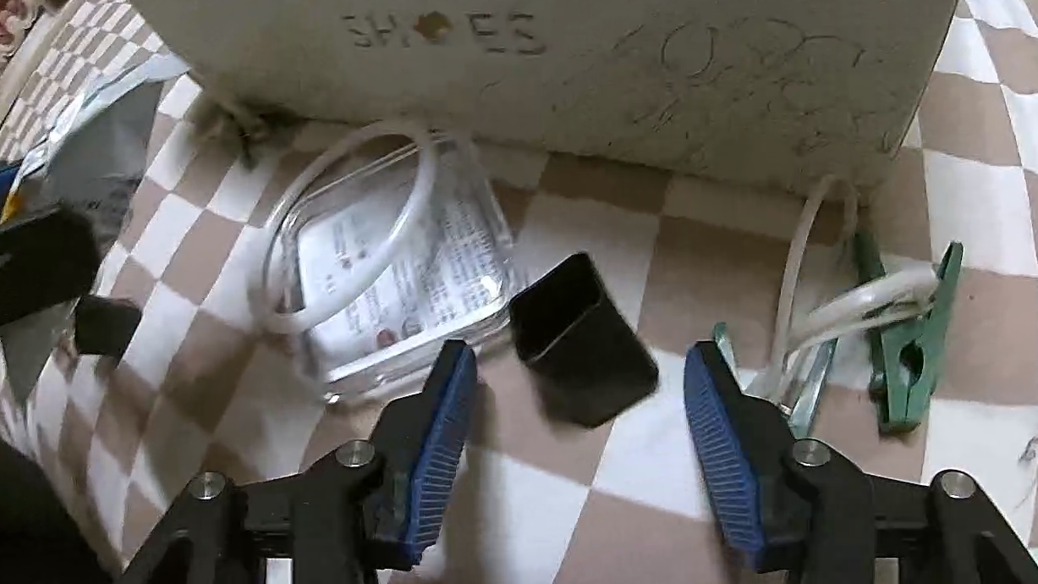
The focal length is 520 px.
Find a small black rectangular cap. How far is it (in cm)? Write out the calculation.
Pixel: (583, 349)
Edges: (531, 375), (624, 317)
Size in pixels = √((624 - 531)² + (375 - 317)²) = 110 px
Physical size ≈ 2.3 cm
Depth = focal length · physical size / size in pixels = 520 · 2.3 / 110 = 10.9 cm
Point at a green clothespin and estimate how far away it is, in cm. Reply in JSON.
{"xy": [917, 341], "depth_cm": 10.3}
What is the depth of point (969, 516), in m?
0.054
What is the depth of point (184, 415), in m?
0.132
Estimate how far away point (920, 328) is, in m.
0.104
